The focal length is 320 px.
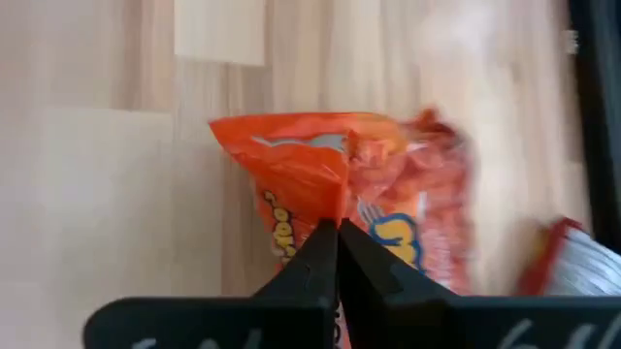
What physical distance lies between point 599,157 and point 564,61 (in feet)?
0.259

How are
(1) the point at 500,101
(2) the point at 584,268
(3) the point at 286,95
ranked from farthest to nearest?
(1) the point at 500,101, (2) the point at 584,268, (3) the point at 286,95

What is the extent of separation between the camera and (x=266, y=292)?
6.0cm

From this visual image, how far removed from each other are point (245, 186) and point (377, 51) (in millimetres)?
109

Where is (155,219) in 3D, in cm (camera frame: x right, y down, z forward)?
(-6.4, 1.8, 13.1)

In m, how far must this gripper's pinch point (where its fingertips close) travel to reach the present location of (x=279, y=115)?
0.046

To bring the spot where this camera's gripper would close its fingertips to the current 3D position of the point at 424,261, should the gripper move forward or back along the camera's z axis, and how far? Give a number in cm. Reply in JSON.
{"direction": "forward", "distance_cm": 2.2}

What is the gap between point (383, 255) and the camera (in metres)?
0.076

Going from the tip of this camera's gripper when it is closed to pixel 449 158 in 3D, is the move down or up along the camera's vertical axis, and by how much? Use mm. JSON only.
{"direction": "up", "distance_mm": 27}

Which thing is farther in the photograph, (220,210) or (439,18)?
(439,18)

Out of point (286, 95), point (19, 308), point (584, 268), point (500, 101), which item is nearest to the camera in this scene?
point (19, 308)

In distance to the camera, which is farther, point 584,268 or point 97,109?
point 584,268

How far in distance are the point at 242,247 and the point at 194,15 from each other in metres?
0.109

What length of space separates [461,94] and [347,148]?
0.419 ft

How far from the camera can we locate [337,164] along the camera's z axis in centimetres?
10.0

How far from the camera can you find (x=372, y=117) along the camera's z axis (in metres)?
0.127

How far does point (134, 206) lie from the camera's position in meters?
0.129

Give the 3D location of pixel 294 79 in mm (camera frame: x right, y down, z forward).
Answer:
(-7, -50, 160)

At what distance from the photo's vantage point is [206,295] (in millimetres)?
135

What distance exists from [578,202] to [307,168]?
0.246m

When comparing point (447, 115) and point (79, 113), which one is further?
point (447, 115)

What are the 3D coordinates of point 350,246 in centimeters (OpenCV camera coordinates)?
(1.1, 1.8, 8.2)

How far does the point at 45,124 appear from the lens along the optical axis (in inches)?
4.74

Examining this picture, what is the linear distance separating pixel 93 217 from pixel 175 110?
55 mm

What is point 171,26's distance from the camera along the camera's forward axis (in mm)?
141

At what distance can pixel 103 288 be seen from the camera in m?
0.122

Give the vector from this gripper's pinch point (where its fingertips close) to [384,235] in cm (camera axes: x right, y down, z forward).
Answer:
(1.9, 0.4, 1.2)
